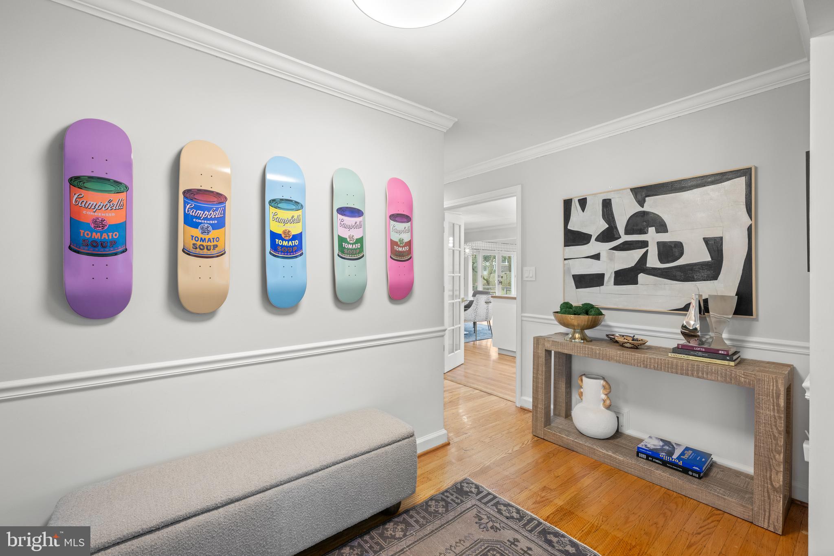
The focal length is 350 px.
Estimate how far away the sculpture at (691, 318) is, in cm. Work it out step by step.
Endpoints: (696, 294), (689, 337)
Actual size ≈ 26.4 cm
Size in the image = √((696 - 689)² + (337 - 294)²) = 44 px
Distance from the camera = focal length × actual size / size in the image = 350 × 26.4 / 44 = 210.0 cm
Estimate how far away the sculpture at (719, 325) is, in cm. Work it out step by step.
Endpoints: (730, 295), (727, 353)
Actual size ≈ 32.9 cm
Size in the image = √((730 - 727)² + (353 - 295)²) = 58 px
Distance from the camera = focal length × actual size / size in the image = 350 × 32.9 / 58 = 198.5 cm
